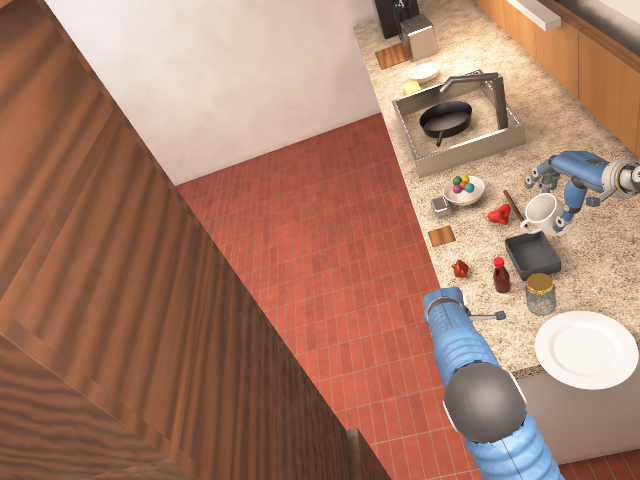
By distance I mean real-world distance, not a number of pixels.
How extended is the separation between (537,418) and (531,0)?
1.961 metres

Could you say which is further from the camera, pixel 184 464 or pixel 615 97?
pixel 615 97

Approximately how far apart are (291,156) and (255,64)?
0.926 m

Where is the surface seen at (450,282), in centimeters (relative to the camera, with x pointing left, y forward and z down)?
(-50.5, 185.0, 16.5)

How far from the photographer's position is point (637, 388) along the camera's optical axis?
169.2cm

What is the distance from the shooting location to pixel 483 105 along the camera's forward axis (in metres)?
2.626

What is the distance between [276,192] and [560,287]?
3085 millimetres

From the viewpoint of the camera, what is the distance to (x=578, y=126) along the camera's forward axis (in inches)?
87.77

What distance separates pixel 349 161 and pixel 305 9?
135.3 cm

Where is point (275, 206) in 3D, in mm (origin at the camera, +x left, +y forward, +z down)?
(398, 4270, -299)

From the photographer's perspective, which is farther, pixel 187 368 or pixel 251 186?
pixel 251 186

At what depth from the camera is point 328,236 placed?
3720 millimetres

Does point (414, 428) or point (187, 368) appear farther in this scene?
point (414, 428)

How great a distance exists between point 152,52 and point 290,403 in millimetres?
4000

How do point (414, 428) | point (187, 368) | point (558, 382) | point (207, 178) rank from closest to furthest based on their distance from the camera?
point (187, 368), point (558, 382), point (414, 428), point (207, 178)

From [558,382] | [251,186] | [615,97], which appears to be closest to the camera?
[558,382]

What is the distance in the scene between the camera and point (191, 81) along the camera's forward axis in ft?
14.697

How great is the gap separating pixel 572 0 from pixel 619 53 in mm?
834

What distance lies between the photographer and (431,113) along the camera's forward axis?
2698 mm

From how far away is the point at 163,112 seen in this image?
15.308 ft

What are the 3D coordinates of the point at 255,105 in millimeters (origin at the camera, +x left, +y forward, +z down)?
(631, 4673, -1315)

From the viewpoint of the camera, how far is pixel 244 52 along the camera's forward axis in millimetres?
4332

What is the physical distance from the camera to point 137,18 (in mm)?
4092
